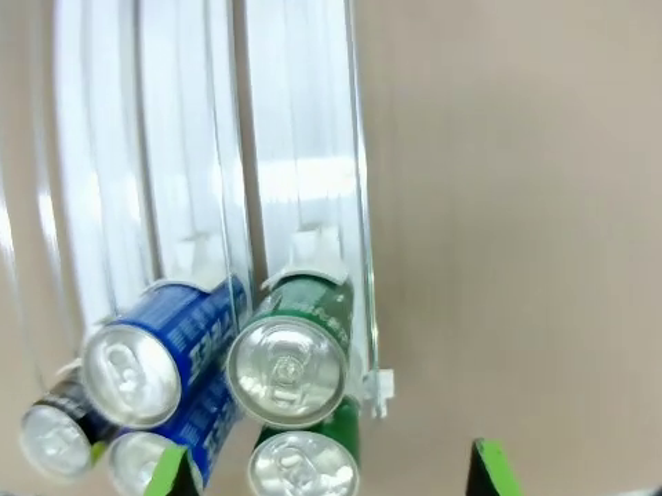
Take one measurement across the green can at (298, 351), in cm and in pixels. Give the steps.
Physical size ≈ 4.8 cm
Edges: (234, 341), (347, 359)
Size in the image = √((347 - 234)² + (359 - 341)²) = 114 px
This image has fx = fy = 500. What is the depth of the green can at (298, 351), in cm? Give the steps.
Depth = focal length × physical size / size in the image = 500 × 4.8 / 114 = 21.1 cm
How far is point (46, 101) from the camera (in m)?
0.313
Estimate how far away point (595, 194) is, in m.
0.316
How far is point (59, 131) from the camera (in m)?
0.313
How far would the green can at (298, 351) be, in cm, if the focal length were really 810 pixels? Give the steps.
Depth = focal length × physical size / size in the image = 810 × 4.8 / 114 = 34.1 cm
